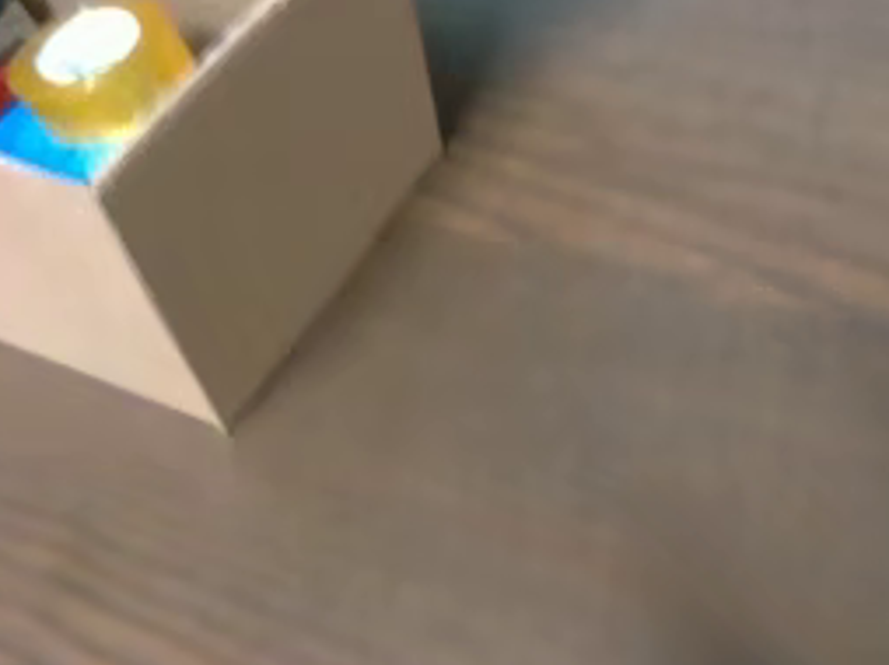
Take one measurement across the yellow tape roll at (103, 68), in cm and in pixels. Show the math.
Physical size ≈ 5.1 cm
Edges: (44, 121), (160, 5)
Apparent size = sqrt((160 - 44)^2 + (121 - 5)^2) = 164 px
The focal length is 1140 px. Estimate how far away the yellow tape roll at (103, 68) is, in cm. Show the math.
Distance = focal length * physical size / apparent size = 1140 * 5.1 / 164 = 35.5 cm
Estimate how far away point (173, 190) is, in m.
0.278
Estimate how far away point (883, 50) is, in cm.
42.8
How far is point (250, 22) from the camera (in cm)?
28.5
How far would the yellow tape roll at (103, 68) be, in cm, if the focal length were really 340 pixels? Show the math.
Distance = focal length * physical size / apparent size = 340 * 5.1 / 164 = 10.6 cm
